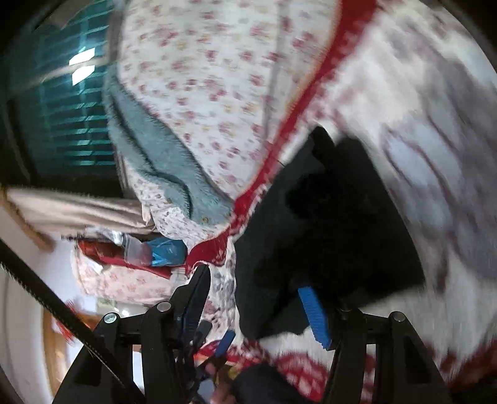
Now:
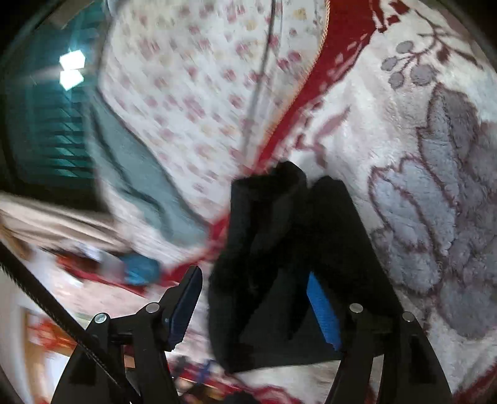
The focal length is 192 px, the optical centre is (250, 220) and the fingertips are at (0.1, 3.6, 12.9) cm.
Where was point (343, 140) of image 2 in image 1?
[358, 107]
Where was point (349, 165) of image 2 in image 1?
[365, 126]
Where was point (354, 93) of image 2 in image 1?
[364, 65]
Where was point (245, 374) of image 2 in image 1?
[270, 340]
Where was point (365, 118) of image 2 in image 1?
[376, 87]
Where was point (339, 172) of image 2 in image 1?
[356, 134]
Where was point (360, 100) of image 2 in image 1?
[370, 71]
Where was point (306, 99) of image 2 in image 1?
[322, 74]
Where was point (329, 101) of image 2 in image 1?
[343, 74]
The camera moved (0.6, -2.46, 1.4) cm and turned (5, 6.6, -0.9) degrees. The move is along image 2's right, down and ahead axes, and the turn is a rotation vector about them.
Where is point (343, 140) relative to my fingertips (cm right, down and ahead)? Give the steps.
Match in image 1: (358, 107)
Lens distortion: too large to triangulate
Estimated depth: about 14.9 cm
Right of the camera: about 8.5 cm
Down from the camera: about -7.3 cm
From the fingertips = (right, down, depth) - fingertips = (8.5, -7.3, 14.9) - (0.1, 3.6, 12.9) = (8.4, -10.9, 2.0) cm
Would closing now pinch that exact spot? no
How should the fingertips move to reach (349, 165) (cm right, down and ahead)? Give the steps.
Match in image 1: (365, 126)
Lens distortion: too large to triangulate
Estimated depth: about 13.8 cm
Right of the camera: about 8.2 cm
Down from the camera: about -4.6 cm
From the fingertips = (right, down, depth) - fingertips = (8.2, -4.6, 13.8) - (0.1, 3.6, 12.9) = (8.1, -8.2, 0.9) cm
Would closing now pinch that exact spot? no
